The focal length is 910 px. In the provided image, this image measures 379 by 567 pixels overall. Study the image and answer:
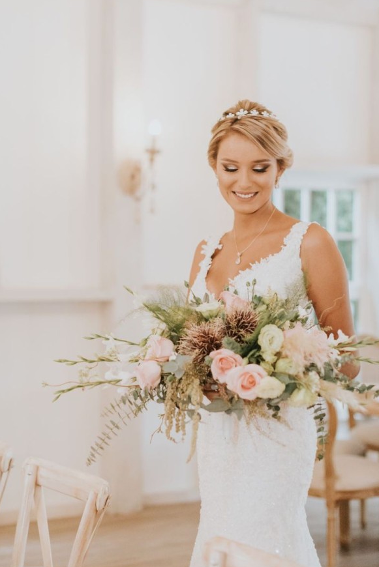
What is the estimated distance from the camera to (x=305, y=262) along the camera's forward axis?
8.50ft

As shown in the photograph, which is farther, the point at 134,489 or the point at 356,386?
the point at 134,489

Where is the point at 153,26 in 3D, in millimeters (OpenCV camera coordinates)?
(-234, -1679, 5916)

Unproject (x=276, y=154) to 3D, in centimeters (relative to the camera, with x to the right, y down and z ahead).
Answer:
(25, -36, 255)

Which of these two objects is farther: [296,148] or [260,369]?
[296,148]

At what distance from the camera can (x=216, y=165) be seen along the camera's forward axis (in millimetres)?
2654

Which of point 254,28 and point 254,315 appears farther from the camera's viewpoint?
point 254,28

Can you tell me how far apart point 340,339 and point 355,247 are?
187 inches

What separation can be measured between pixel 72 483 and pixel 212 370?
52 cm

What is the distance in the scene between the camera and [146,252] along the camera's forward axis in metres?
5.94

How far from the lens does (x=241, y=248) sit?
2.77 metres

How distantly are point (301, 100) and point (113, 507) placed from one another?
3.09 metres

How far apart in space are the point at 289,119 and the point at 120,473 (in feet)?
8.90

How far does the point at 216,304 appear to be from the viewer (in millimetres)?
2223

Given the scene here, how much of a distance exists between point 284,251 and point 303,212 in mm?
4094

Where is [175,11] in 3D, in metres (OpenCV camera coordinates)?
(-0.09, -1.80, 5.98)

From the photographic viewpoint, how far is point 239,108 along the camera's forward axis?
266 cm

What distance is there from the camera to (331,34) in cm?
657

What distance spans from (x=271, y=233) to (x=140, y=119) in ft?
10.5

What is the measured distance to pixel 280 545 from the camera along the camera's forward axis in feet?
8.19

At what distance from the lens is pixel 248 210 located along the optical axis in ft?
8.64
